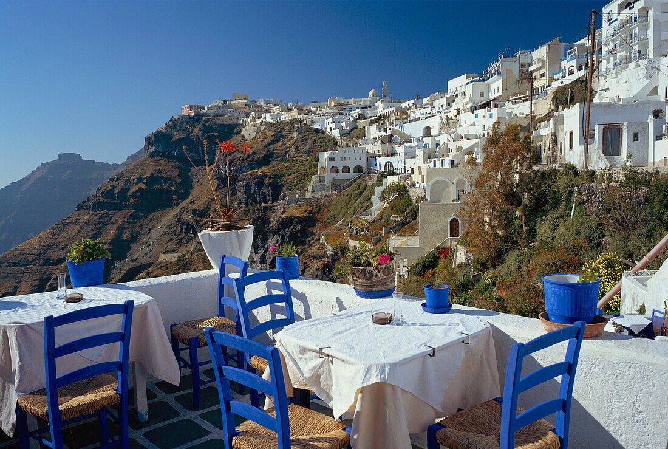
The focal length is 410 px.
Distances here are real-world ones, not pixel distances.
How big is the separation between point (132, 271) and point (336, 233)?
2058cm

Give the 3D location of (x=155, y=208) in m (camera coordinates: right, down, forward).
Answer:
(-22.74, -2.08, 52.31)

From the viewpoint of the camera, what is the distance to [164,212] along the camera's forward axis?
50.6 m

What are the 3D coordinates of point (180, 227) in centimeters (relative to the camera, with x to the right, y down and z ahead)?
(-1671, 33, 4466)

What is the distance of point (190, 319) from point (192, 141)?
71322mm

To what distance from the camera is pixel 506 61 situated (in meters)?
36.1

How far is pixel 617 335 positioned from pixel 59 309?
2661 mm

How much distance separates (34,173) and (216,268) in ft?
275

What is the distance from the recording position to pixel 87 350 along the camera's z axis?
2.12 meters

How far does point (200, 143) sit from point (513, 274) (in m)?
64.3

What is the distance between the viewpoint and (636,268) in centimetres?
522

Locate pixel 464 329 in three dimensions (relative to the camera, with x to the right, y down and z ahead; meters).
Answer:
(0.54, 0.43, 1.69)

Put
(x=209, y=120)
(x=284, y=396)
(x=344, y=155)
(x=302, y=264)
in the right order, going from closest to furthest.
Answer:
(x=284, y=396) → (x=302, y=264) → (x=344, y=155) → (x=209, y=120)

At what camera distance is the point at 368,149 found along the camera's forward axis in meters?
44.0

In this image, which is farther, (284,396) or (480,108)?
(480,108)

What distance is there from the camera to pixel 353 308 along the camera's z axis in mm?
2057

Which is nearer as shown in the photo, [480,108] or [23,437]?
[23,437]

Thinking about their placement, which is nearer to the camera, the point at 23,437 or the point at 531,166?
the point at 23,437

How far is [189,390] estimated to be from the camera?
279 centimetres

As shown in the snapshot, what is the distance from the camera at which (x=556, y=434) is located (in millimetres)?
1381

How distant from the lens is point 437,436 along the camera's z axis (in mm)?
1415

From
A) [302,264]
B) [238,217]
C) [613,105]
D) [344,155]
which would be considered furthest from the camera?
[344,155]

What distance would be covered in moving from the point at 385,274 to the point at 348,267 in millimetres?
405
